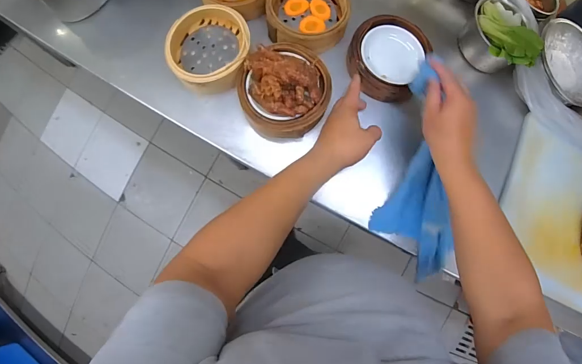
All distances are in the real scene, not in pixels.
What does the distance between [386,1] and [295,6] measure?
304mm

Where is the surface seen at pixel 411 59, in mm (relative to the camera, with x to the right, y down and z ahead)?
(200, -204, 537)

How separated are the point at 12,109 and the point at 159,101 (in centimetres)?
167.6

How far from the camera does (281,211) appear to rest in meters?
0.437

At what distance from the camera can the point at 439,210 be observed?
54.0cm

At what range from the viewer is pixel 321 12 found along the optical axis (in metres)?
0.563

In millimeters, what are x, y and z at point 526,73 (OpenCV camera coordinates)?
(448, -204, 534)

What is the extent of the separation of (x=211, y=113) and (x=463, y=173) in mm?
424

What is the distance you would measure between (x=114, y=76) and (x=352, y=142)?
0.490 meters

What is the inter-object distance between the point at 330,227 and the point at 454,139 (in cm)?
107.5

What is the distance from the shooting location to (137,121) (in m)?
1.486

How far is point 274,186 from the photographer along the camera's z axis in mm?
445

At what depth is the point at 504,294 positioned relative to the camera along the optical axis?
12.74 inches

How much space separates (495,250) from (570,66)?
19.35 inches

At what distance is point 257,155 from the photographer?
1.929 ft

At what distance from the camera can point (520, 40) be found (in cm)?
46.9

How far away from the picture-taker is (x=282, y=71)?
497 millimetres

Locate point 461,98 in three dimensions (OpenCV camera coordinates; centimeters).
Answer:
(22.6, -11.1, 41.8)
